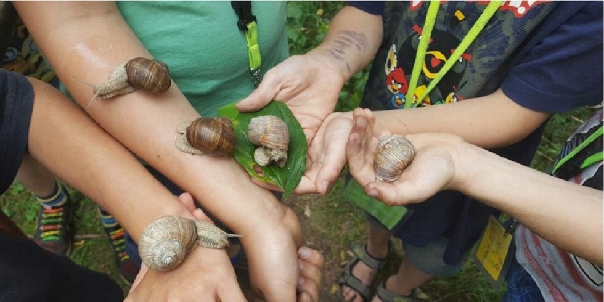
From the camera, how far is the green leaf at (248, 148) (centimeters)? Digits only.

46.9

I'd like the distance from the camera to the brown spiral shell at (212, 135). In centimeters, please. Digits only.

43.6

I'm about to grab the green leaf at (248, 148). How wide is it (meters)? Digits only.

0.051

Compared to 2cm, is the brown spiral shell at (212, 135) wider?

yes

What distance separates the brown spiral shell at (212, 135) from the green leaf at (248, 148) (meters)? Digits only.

0.040

